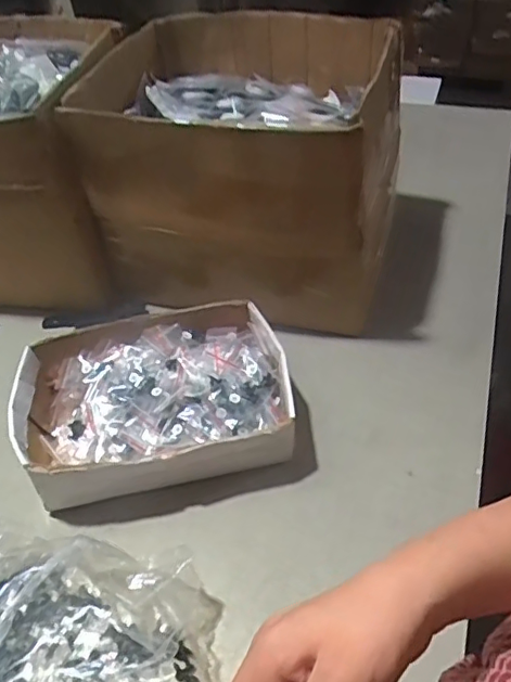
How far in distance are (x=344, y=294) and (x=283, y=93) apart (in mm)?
297

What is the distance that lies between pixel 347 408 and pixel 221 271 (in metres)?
0.24

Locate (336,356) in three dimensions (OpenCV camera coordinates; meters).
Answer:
(0.088, 0.017, 0.650)

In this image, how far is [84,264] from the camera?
725 mm

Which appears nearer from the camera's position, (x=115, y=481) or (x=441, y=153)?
(x=115, y=481)

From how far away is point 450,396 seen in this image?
0.62m

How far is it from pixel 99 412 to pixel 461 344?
401mm

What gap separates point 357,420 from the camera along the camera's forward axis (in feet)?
1.97

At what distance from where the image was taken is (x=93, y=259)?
72.4 cm

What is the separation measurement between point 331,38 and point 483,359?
468 millimetres

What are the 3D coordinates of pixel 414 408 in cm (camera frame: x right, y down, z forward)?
(16.2, 6.8, 60.5)

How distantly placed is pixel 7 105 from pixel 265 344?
1.326ft

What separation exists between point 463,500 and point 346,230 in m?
0.28

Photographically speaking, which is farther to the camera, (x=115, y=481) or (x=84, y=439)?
(x=84, y=439)

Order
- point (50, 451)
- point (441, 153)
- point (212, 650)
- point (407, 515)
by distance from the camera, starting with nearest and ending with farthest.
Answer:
point (212, 650) < point (407, 515) < point (50, 451) < point (441, 153)

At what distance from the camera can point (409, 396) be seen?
0.62 metres

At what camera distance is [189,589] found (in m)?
0.49

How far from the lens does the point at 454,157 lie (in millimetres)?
1267

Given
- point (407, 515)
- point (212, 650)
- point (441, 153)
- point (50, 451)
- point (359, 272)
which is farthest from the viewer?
point (441, 153)

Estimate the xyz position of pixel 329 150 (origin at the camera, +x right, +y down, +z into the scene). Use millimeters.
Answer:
(64, -165, 529)

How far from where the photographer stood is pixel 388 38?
79.4 cm

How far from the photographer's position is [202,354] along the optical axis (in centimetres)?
60.7

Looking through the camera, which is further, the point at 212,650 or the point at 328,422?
the point at 328,422
